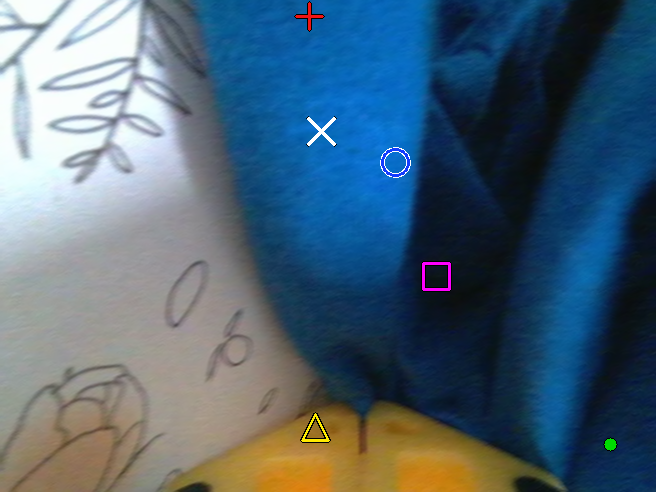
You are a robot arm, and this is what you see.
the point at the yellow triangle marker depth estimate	8.1 cm
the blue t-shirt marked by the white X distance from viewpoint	5.6 cm
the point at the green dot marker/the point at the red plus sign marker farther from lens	the point at the green dot marker
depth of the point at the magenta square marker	9.0 cm
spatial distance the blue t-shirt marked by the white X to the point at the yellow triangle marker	5.0 cm
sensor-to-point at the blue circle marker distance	6.0 cm
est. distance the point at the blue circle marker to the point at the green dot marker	5.4 cm
